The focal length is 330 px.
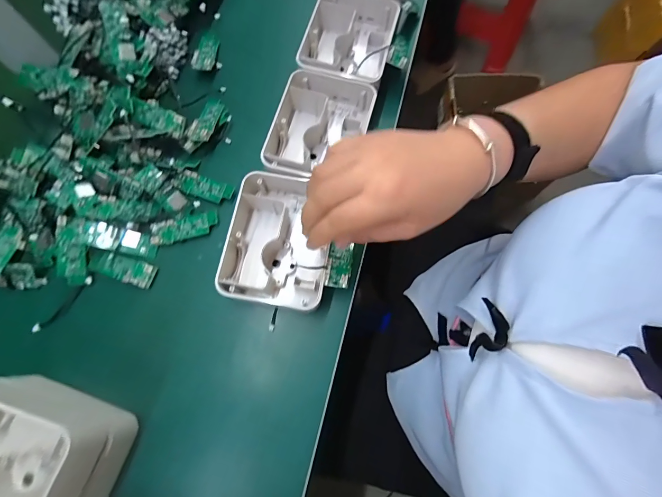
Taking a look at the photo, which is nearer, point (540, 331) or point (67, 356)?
point (540, 331)

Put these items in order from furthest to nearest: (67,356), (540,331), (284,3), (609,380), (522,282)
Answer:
(284,3), (67,356), (522,282), (540,331), (609,380)

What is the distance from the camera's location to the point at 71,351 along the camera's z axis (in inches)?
13.04

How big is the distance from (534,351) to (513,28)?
4.501 ft

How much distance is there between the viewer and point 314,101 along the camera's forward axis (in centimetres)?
36.8

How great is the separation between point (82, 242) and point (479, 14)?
134.0 cm

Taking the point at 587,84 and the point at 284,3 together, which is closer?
the point at 587,84

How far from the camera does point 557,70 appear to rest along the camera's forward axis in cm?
149.5

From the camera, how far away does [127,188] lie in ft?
1.145

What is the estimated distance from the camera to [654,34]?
105.3 centimetres

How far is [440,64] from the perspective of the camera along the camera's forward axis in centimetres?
118.9

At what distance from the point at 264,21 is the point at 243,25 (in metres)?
0.043

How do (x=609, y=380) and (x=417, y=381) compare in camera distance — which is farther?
(x=417, y=381)

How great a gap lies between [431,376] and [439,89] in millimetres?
1166

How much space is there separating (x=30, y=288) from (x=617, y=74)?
1.954 feet

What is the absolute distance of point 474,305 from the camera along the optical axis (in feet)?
0.938

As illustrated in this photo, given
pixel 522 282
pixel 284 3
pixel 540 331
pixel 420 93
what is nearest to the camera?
pixel 540 331

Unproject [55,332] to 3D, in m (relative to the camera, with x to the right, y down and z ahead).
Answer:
(-0.280, 0.085, 0.332)

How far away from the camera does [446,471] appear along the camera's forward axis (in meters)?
0.370

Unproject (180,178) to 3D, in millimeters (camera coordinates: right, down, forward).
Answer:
(-168, -78, 363)

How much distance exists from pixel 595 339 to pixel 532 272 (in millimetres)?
71

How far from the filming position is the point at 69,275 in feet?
1.078

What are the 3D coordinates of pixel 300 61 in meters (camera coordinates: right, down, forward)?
(-0.034, -0.209, 0.363)
